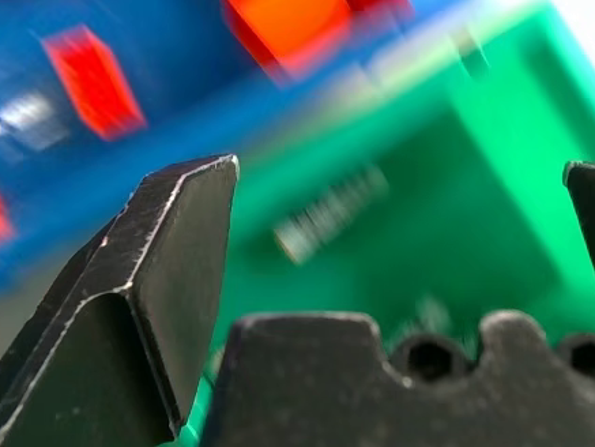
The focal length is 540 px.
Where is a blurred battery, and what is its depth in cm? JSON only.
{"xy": [328, 216], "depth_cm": 18.6}
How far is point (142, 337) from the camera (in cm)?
6.0
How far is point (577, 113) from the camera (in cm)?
16.5
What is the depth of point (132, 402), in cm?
6.2
